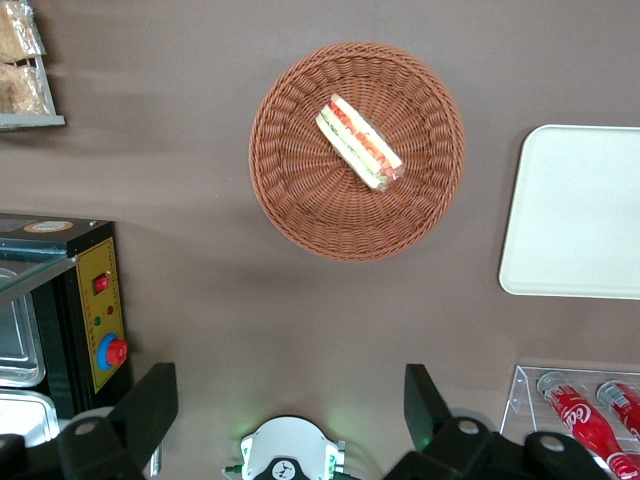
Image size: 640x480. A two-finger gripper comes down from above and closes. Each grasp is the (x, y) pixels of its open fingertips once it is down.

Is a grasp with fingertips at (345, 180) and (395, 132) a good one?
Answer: Yes

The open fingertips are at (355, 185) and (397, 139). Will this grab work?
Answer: Yes

